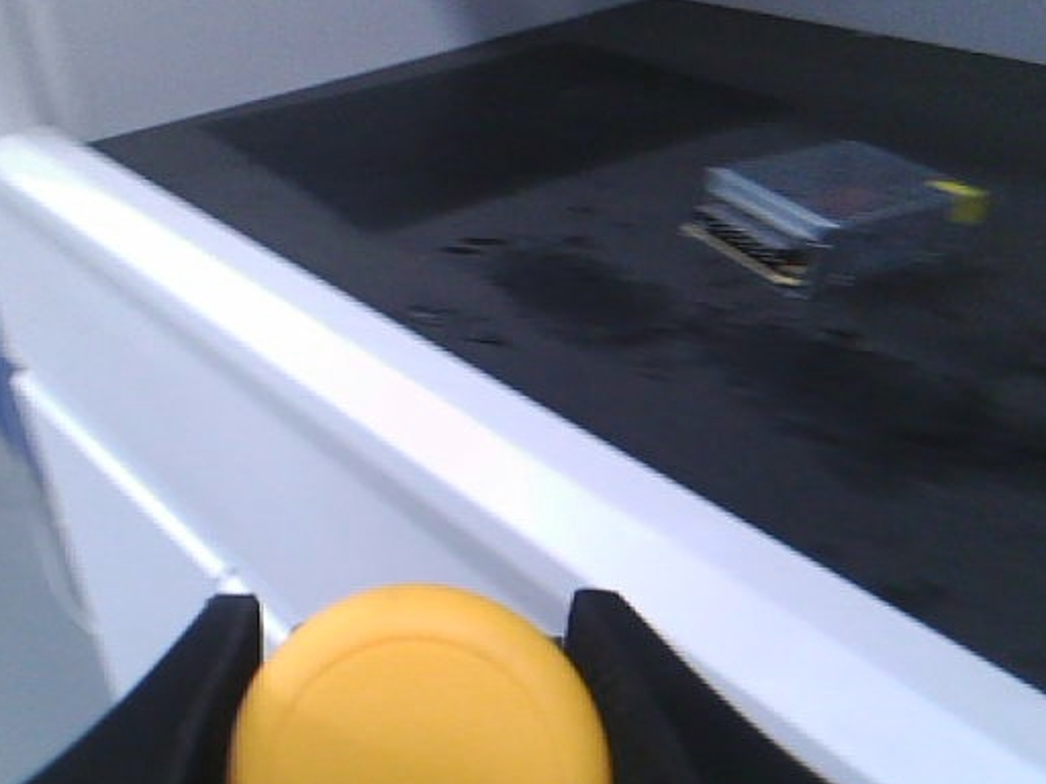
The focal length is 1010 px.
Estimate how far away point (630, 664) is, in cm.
9.8
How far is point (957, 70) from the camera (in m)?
0.866
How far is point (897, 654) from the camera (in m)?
0.300
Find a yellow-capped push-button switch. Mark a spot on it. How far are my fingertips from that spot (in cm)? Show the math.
Where the fingertips would meet: pixel (413, 668), depth ≈ 12.0 cm
Yellow-capped push-button switch: pixel (421, 764), depth ≈ 9.3 cm
Forward = object depth − fingertip depth = 9.3 − 12.0 = -2.7 cm
Right of the fingertips ≈ 0.1 cm
Down from the fingertips ≈ 0.2 cm
Total distance = √(forward² + right² + down²) = √((-2.7)² + 0.1² + 0.2²) = 2.7 cm
